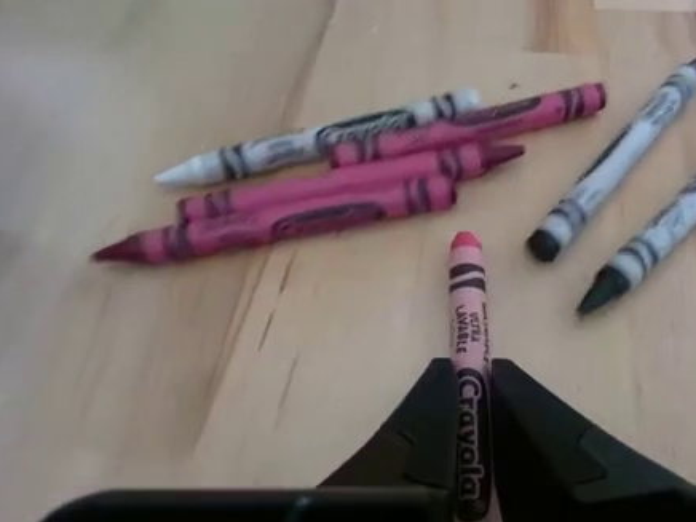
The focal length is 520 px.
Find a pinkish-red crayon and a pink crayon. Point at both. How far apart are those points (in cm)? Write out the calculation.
Pinkish-red crayon: pixel (546, 110), depth ≈ 14.6 cm
Pink crayon: pixel (465, 162), depth ≈ 13.8 cm
Offset across the image ≈ 2.9 cm
Depth offset = 14.6 - 13.8 = 0.8 cm
Distance = √(offset across the image² + depth offset²) = √(2.9² + 0.8²) = 3.0 cm
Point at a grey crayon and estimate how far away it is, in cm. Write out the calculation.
Position in the image: (265, 154)
Edges: (155, 181), (478, 103)
Span in the image = √((478 - 155)² + (181 - 103)²) = 332 px
True span ≈ 9.2 cm
Distance = focal length · true span / span in the image = 520 · 9.2 / 332 = 14.4 cm
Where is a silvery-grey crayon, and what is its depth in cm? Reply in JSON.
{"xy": [624, 272], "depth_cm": 12.0}
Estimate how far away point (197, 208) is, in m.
0.130
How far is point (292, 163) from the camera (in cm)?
14.5
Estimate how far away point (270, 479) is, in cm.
10.4
